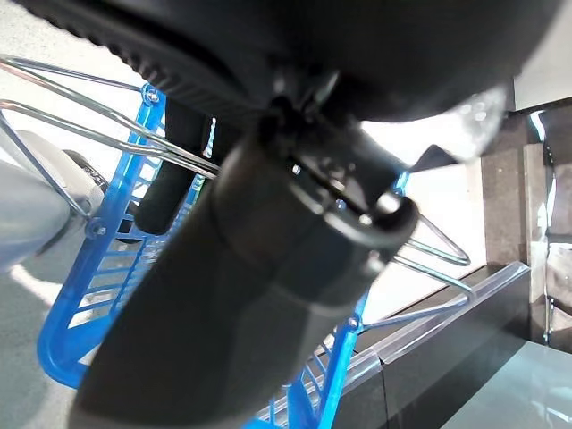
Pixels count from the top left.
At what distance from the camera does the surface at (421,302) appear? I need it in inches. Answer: 35.5
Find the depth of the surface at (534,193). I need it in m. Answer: 1.019
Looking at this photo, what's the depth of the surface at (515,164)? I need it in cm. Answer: 101.1
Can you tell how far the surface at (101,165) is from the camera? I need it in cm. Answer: 46.4
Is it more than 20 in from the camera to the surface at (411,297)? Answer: yes
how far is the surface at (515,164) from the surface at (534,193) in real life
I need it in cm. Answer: 13.4
